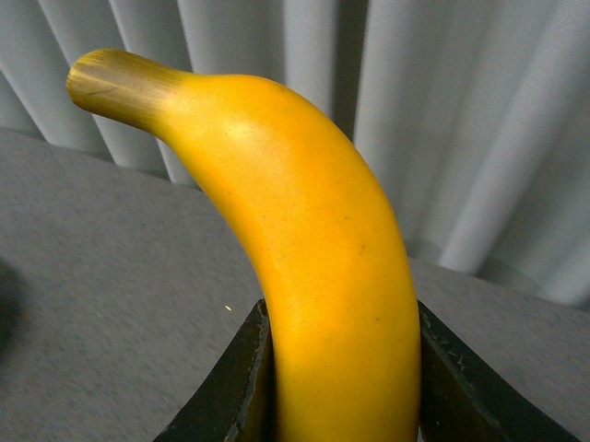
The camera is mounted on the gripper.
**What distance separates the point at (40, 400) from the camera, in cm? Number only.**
31.7

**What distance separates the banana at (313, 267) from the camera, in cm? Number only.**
7.4

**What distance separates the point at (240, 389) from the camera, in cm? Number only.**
6.7

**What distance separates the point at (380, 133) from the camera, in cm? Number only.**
33.1

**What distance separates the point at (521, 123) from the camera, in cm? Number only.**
28.7

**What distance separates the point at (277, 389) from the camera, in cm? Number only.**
7.9

